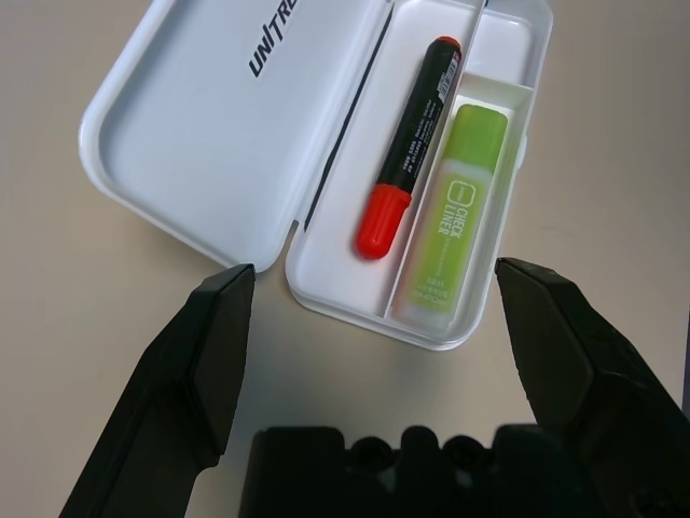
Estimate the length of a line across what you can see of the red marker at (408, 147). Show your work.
Physical span: about 1.7 cm
Endpoints: (392, 141), (425, 154)
Apparent span = sqrt((425 - 392)^2 + (154 - 141)^2) = 35 px
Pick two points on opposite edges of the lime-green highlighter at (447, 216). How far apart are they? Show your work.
Physical span: about 2.5 cm
Endpoints: (425, 209), (478, 226)
Apparent span = sqrt((478 - 425)^2 + (226 - 209)^2) = 56 px
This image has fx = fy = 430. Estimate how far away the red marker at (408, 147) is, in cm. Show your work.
Distance from the camera = focal length * physical span / apparent span = 430 * 1.7 / 35 = 20.9 cm
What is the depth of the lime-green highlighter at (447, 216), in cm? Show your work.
Distance from the camera = focal length * physical span / apparent span = 430 * 2.5 / 56 = 19.2 cm
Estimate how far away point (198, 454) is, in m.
0.085
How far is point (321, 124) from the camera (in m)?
0.202
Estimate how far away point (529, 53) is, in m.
0.231
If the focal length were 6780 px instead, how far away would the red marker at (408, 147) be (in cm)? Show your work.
Distance from the camera = focal length * physical span / apparent span = 6780 * 1.7 / 35 = 329.3 cm
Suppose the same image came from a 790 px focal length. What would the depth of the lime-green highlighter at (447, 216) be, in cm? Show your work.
Distance from the camera = focal length * physical span / apparent span = 790 * 2.5 / 56 = 35.3 cm
